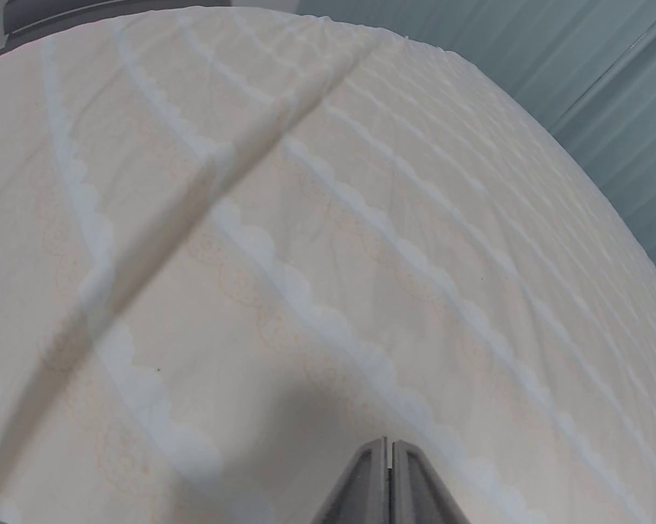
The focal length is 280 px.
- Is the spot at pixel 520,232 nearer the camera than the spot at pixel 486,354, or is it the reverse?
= spot at pixel 486,354
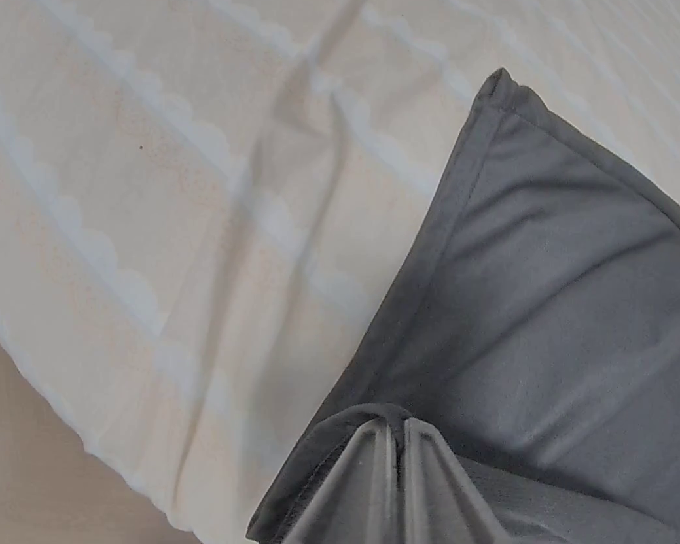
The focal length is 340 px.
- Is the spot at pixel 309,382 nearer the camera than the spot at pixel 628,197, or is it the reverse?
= spot at pixel 309,382
